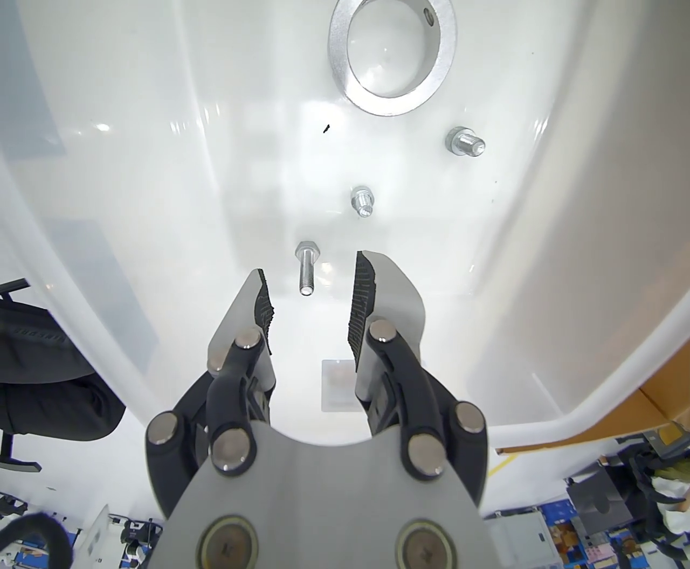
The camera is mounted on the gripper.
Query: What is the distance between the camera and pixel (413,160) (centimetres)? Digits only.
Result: 13.2
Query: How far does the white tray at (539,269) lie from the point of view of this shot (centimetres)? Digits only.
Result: 16.0
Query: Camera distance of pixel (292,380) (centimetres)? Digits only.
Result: 25.2
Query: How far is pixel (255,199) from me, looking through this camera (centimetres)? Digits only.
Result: 14.4
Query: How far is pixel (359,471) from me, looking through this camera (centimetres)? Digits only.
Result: 5.4
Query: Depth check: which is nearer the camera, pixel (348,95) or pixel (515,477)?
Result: pixel (348,95)
